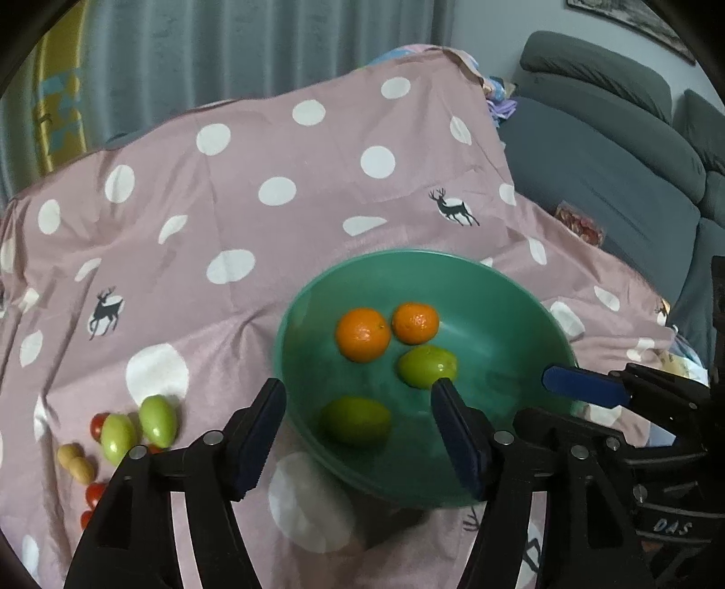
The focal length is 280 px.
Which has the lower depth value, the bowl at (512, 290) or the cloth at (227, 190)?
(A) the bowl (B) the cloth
(A)
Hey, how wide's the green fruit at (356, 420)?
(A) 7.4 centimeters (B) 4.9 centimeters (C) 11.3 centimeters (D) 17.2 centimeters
(B)
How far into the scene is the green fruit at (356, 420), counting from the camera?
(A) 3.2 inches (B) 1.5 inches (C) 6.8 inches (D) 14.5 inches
(C)
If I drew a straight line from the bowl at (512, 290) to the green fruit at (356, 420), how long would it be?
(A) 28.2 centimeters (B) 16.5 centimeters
(B)
